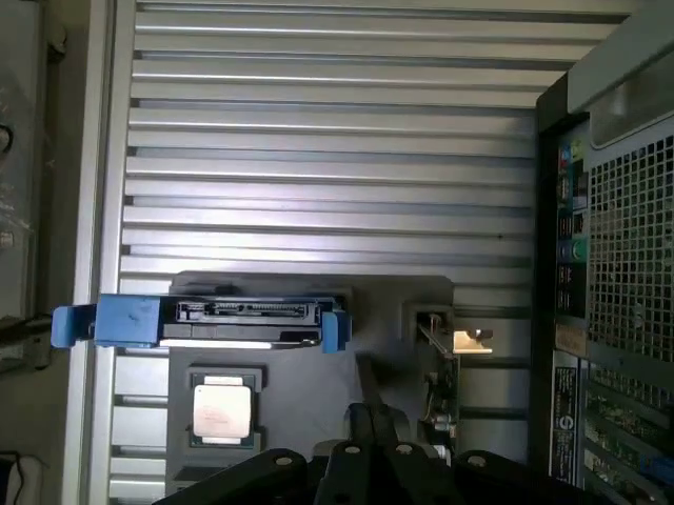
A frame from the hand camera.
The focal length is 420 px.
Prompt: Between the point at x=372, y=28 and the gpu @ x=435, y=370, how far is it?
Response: 273 millimetres

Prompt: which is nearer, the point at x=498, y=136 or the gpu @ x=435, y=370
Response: The gpu @ x=435, y=370

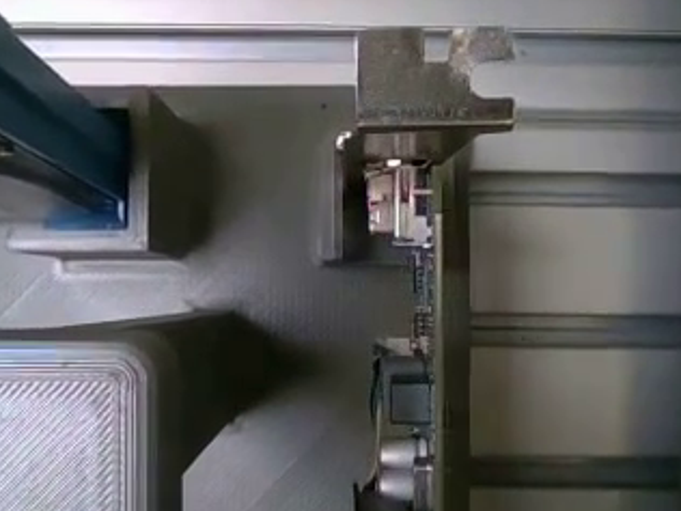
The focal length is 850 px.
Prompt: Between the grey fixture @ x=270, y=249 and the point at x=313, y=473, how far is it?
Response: 62 millimetres

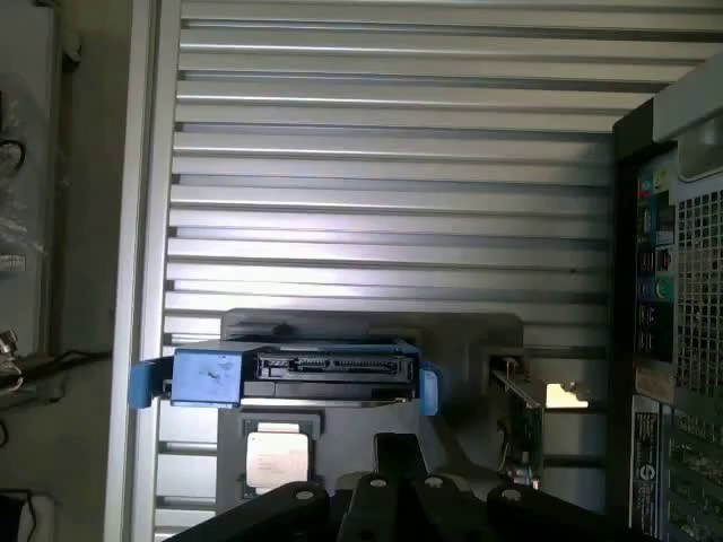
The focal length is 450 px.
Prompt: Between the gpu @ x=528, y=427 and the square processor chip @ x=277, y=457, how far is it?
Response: 165 millimetres

